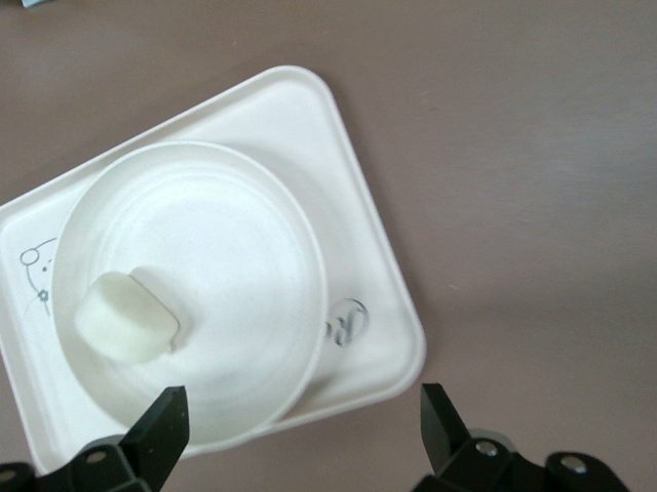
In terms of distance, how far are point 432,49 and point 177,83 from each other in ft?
0.58

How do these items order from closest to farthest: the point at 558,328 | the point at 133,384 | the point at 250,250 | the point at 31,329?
the point at 558,328, the point at 250,250, the point at 133,384, the point at 31,329

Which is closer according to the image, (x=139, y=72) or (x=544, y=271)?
(x=544, y=271)

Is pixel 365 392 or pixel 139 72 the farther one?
pixel 139 72

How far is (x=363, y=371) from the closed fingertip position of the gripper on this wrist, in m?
0.09

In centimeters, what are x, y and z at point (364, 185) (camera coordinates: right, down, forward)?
(2.1, -3.8, 24.2)

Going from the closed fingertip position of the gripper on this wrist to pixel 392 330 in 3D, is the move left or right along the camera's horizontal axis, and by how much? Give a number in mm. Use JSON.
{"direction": "right", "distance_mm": 48}

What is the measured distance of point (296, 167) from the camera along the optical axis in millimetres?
254

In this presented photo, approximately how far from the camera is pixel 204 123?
0.889 ft

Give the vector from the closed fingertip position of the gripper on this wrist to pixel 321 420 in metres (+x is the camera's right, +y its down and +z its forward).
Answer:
(0.005, 0.052, 0.090)

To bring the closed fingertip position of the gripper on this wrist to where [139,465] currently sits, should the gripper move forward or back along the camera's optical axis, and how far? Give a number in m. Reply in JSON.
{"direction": "back", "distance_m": 0.051}

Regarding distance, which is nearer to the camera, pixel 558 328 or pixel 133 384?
pixel 558 328

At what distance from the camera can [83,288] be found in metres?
0.30

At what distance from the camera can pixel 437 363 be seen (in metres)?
0.24

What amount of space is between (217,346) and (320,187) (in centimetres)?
12.9

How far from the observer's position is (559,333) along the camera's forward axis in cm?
22.4

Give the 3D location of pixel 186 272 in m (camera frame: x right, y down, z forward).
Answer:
(-0.100, 0.017, 0.275)

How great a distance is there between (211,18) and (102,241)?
17.8 centimetres

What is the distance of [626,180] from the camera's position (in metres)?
0.22

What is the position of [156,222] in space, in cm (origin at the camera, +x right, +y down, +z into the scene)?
(-12.3, -1.7, 28.0)

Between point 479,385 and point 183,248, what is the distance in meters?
0.21

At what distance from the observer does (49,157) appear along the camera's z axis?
1.005 ft

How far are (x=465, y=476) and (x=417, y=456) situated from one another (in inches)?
6.56

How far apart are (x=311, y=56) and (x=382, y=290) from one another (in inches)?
6.20

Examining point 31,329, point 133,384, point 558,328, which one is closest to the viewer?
point 558,328

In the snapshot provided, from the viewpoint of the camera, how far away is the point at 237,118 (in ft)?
0.87

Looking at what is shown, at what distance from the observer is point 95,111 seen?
296mm
